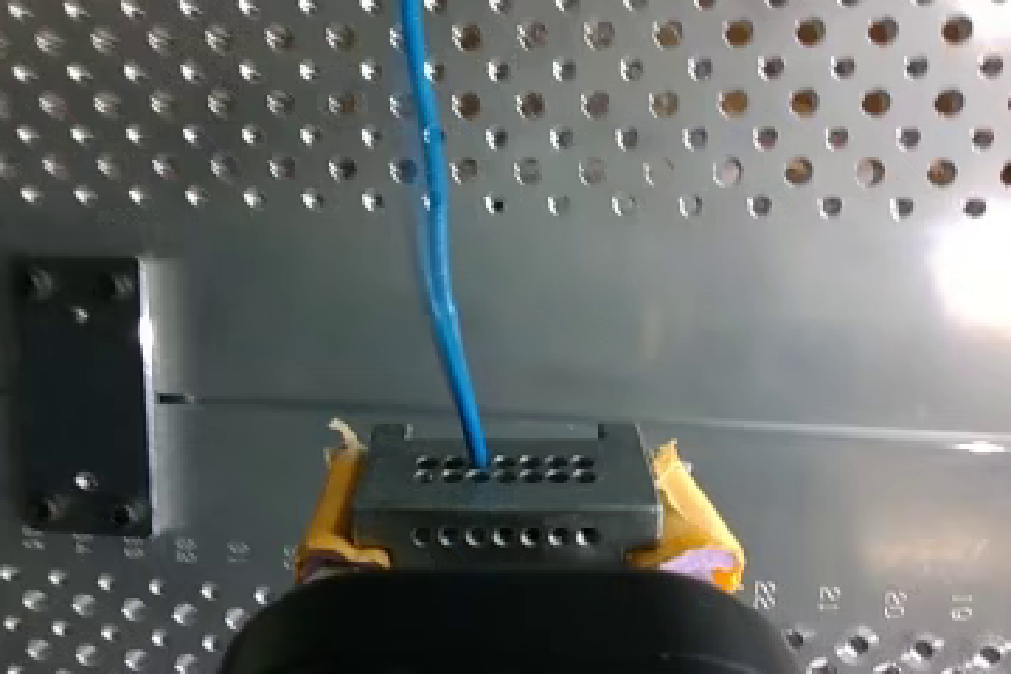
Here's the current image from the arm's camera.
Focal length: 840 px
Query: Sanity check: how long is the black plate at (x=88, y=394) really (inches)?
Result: About 3.8 in
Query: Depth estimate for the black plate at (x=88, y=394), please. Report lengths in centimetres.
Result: About 29.4 cm
